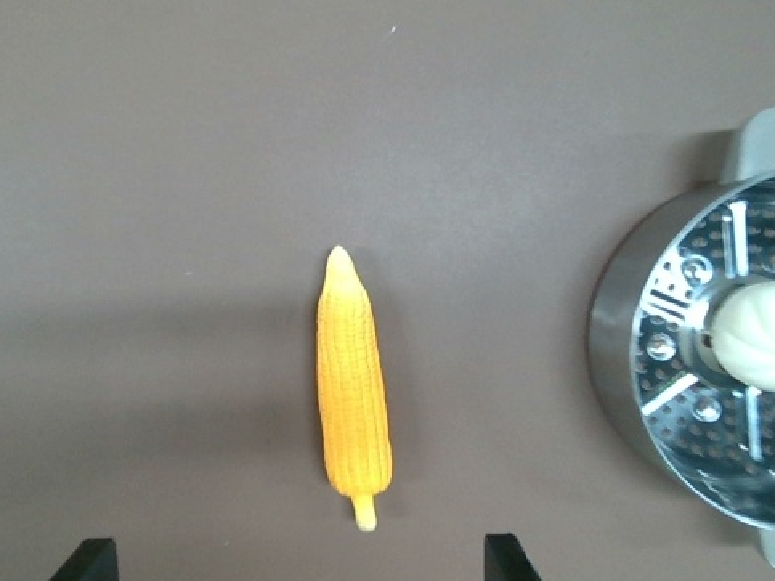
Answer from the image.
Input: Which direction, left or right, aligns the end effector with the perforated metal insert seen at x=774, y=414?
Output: Right
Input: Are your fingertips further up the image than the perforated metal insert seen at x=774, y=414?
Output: No
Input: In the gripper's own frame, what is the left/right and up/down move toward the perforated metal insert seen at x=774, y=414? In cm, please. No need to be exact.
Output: Right 33 centimeters and down 5 centimeters
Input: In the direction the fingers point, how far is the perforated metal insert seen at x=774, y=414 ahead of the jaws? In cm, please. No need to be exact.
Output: Roughly 29 centimeters
